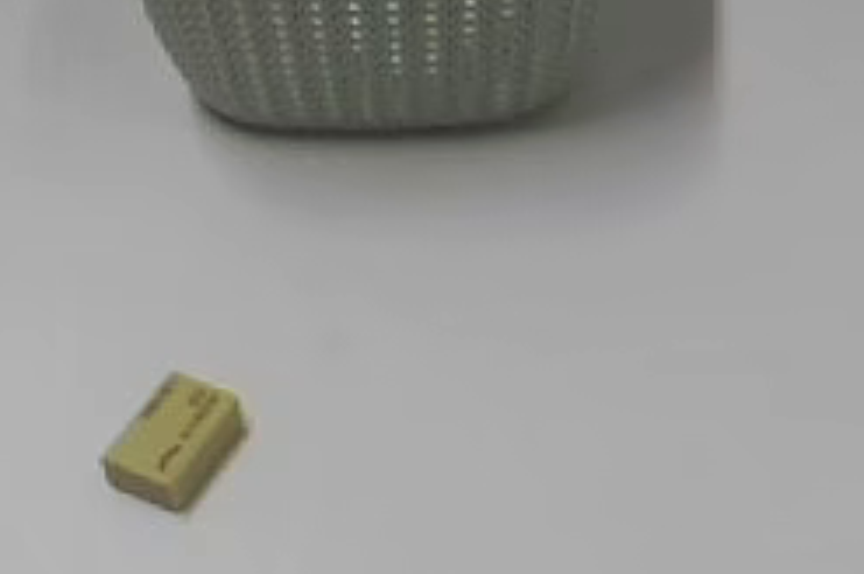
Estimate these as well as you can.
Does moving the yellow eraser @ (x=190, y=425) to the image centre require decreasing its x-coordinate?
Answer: No
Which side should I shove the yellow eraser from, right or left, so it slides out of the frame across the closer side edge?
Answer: Right
